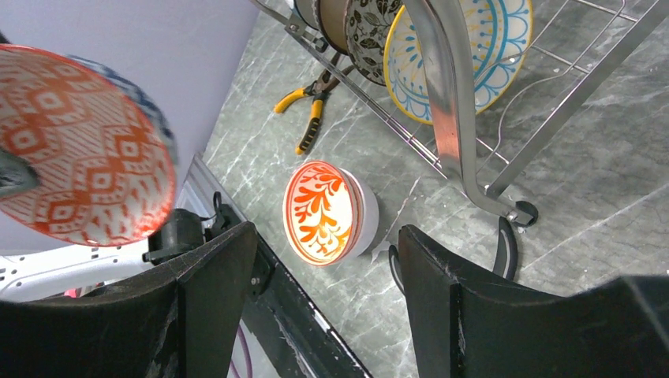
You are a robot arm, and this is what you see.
What's the depth to the point at <145, 159>? Roughly is fine.
Answer:
~18 centimetres
Could you work out the distance between the point at <442, 159> and the point at <358, 153>? Roughly is fine.
Answer:
~26 centimetres
The point at <120, 211> — depth? Roughly is fine.
Answer:
~19 centimetres
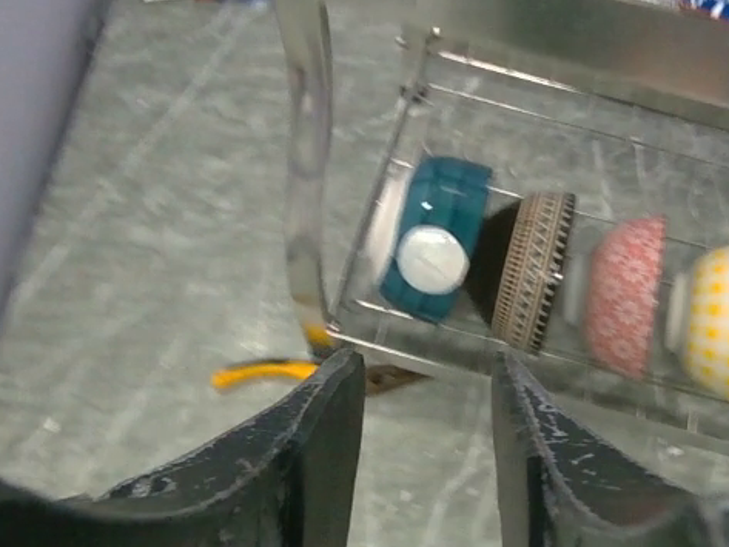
What's the depth to the point at <486, 421>? Roughly is fine.
Answer:
~49 centimetres
Could you work out the distance between the point at <661, 10> and the point at <486, 421>? Roughly is fine.
Answer:
~37 centimetres
The point at <201, 404> — depth? Roughly is fine.
Answer:
~51 centimetres
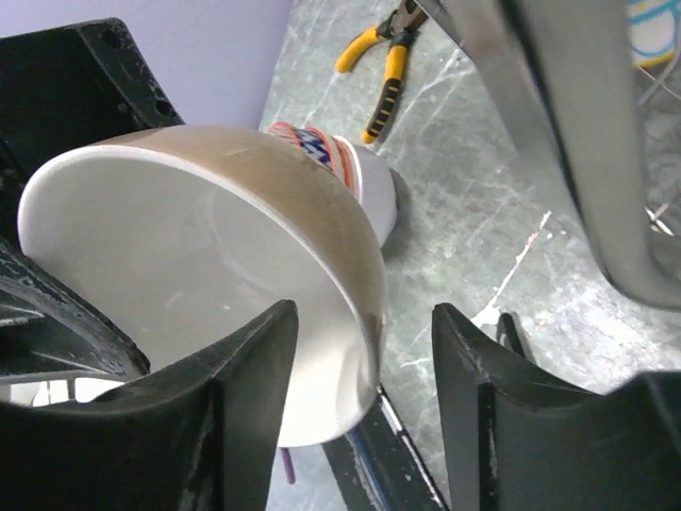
What's the depth to the point at <295, 409>? Roughly is fine.
Answer:
~17 centimetres
Could you work out the distance between the point at <599, 324> and the point at <662, 42>? Roughly is fine.
Answer:
~13 centimetres
The point at <265, 141> — depth? Roughly is fine.
Answer:
~13 centimetres
